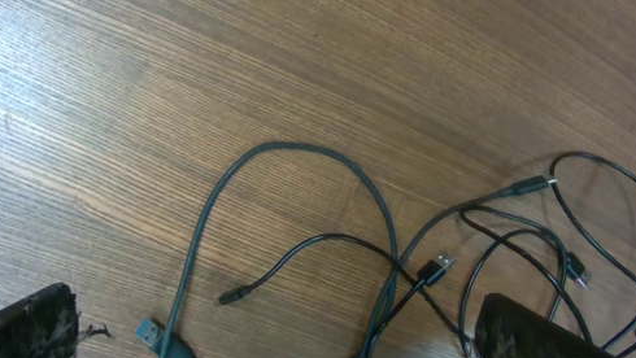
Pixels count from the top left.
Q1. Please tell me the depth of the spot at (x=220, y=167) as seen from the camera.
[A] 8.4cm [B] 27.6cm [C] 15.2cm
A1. [B]

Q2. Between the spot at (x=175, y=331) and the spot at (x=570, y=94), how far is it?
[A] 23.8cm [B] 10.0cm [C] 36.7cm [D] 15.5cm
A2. [C]

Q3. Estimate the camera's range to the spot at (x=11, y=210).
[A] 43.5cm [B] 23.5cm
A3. [B]

